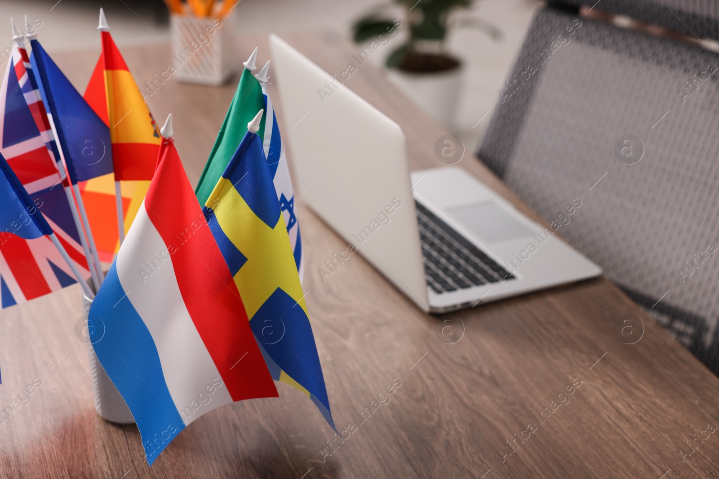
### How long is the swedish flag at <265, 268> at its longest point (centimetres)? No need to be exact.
20 cm

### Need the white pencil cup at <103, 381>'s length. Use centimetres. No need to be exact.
10 cm

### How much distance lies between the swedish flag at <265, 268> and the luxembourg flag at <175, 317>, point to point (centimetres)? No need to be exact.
7 cm

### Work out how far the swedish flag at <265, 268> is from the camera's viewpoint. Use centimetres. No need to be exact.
64 cm

